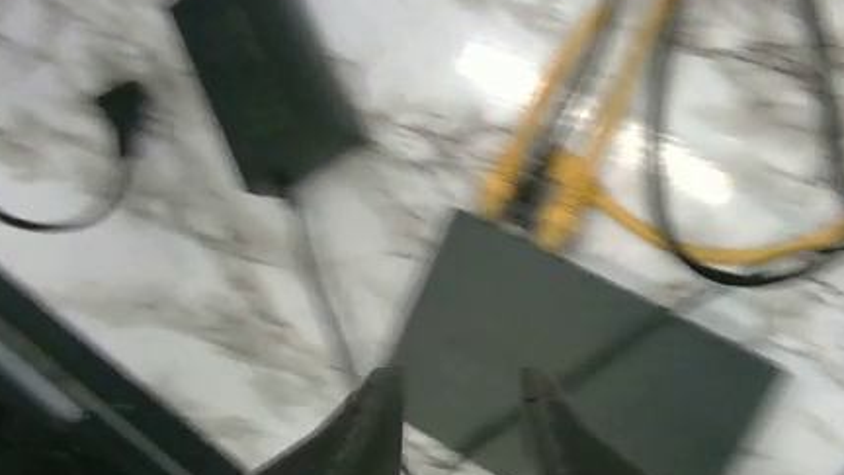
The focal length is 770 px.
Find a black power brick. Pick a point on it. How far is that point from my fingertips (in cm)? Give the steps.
Where the fingertips would meet: pixel (460, 387), depth: about 14.9 cm
Black power brick: pixel (288, 120), depth: about 35.5 cm
Ahead = object depth - fingertip depth = 35.5 - 14.9 = 20.6 cm
Right of the fingertips: about -8.8 cm
Down from the fingertips: about -9.6 cm
Total distance = sqrt(ahead^2 + right^2 + down^2) = sqrt(20.6^2 + (-8.8)^2 + (-9.6)^2) = 24.4 cm
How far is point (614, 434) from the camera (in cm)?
32.3
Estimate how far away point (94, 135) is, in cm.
43.2
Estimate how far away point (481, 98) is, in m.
0.365
